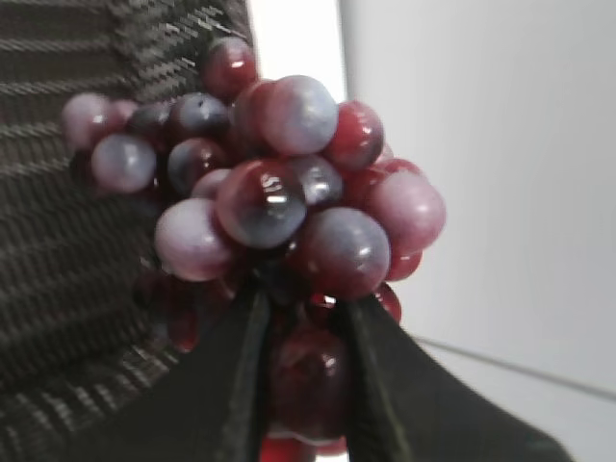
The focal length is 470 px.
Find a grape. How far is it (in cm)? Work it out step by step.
Position in the image: (300, 115)
Endpoints: (290, 155), (310, 77)
Apparent span = √((310 − 290)² + (155 − 77)²) = 81 px
True span ≈ 1.9 cm
Depth = focal length × true span / apparent span = 470 × 1.9 / 81 = 11.0 cm
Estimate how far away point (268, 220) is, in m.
0.10
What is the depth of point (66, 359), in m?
0.24
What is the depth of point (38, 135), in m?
0.24
